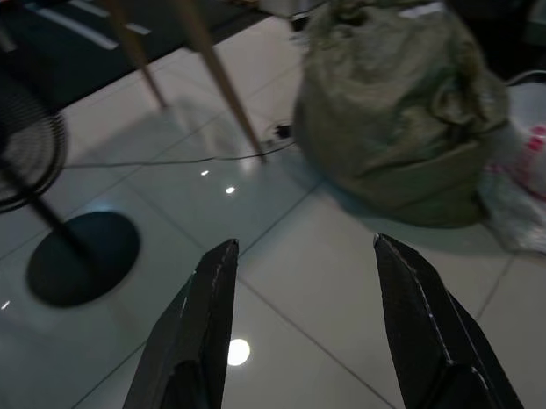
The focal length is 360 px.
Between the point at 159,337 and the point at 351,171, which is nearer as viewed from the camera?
the point at 159,337

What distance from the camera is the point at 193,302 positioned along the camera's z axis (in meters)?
0.078

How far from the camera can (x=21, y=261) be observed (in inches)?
42.14

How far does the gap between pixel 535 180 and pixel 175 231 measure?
992mm

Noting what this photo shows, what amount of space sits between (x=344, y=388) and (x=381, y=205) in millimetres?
456

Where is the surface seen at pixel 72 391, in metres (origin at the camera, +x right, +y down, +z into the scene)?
(-0.459, 0.427, 0.822)

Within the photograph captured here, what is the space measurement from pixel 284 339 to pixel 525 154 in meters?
0.750

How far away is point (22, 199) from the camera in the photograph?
30.82 inches

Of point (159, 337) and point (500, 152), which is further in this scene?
point (500, 152)

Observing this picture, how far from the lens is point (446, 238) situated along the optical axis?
38.58 inches

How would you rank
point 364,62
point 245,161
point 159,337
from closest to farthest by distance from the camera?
point 159,337
point 364,62
point 245,161

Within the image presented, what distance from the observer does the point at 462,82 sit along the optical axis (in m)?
0.808

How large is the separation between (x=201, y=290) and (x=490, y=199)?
1.084 meters

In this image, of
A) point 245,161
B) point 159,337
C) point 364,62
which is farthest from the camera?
point 245,161

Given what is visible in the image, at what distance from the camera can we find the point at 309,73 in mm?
907

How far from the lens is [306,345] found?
833mm

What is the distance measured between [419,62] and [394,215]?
40.6 cm

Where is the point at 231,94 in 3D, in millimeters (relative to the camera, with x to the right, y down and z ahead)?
(-120, -316, 1029)

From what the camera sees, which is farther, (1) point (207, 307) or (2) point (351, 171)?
(2) point (351, 171)

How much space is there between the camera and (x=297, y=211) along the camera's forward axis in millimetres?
1093

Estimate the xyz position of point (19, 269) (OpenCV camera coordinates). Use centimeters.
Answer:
(-73.8, 19.1, 104.9)

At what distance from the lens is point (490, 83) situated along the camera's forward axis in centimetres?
77.2

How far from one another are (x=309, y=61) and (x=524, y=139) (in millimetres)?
571
